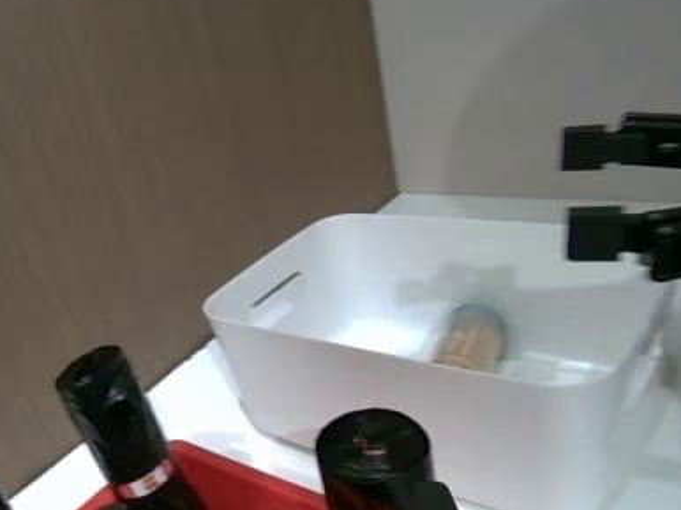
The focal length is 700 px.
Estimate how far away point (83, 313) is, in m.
0.605
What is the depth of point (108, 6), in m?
0.583
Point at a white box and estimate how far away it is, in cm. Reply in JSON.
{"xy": [554, 449], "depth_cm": 38.1}
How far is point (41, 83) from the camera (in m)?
0.546
